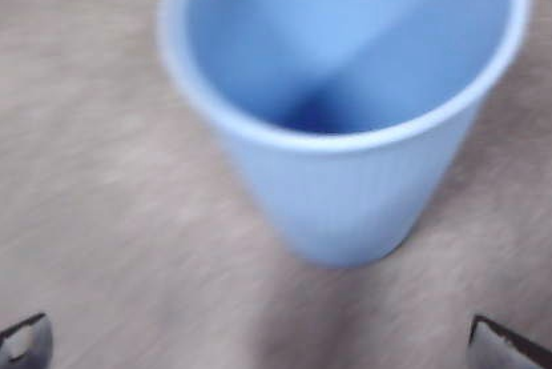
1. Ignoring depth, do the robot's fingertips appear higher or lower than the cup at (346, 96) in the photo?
Lower.
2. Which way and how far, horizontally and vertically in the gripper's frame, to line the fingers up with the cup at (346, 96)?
Right by 30 millimetres, then up by 34 millimetres.
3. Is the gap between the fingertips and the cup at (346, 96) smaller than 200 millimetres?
Yes.
